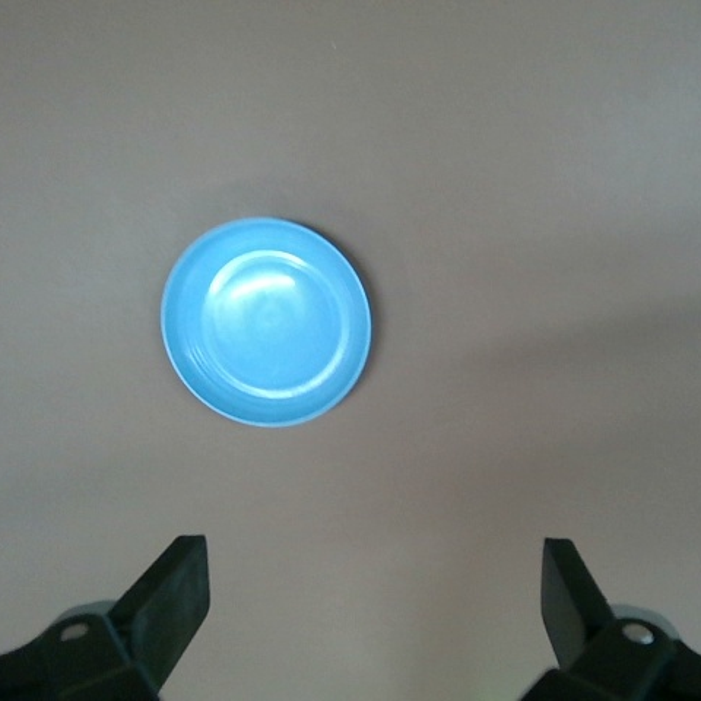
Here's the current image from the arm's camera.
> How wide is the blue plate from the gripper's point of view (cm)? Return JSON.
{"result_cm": 19.7}
